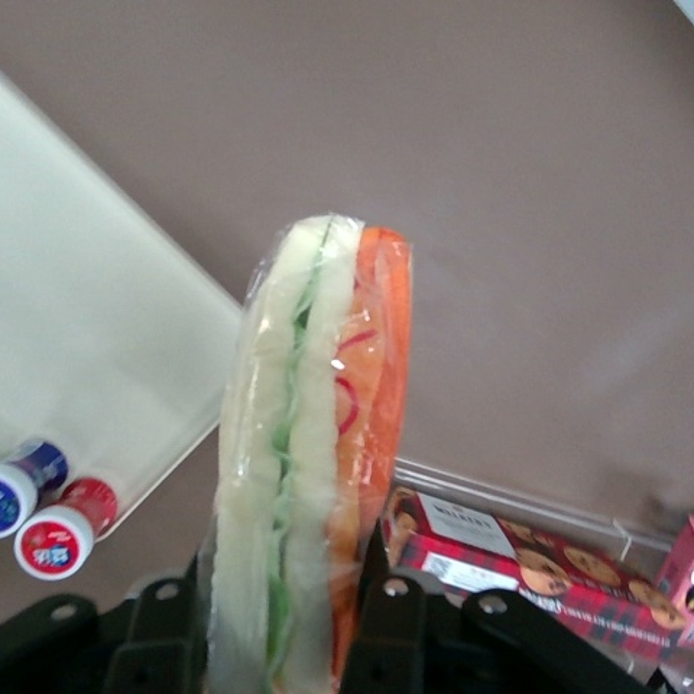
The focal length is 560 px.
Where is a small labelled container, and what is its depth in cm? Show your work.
Position in the image: (54, 545)
Edges: (26, 571), (110, 487)
Span in the image = √((110 − 26)² + (571 − 487)²) = 119 px
Actual span ≈ 9.4 cm
Depth = focal length × actual span ÷ span in the image = 560 × 9.4 ÷ 119 = 44.2 cm
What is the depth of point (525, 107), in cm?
48.4
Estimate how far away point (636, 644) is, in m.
0.43
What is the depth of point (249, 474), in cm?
12.7
